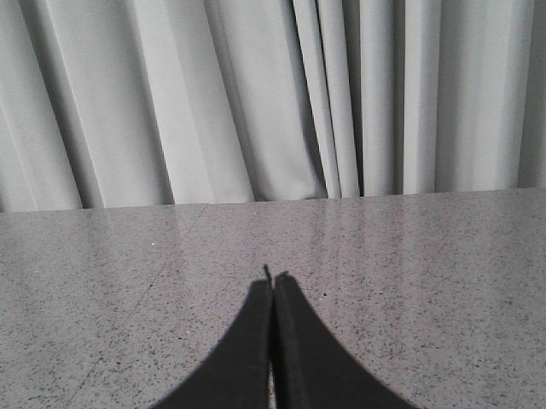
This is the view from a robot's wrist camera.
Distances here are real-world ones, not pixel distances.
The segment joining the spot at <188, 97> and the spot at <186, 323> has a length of 13.8 in.
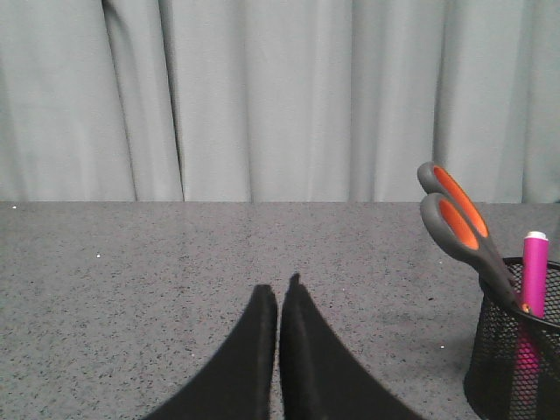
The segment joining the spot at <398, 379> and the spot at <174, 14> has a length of 20.0 in.
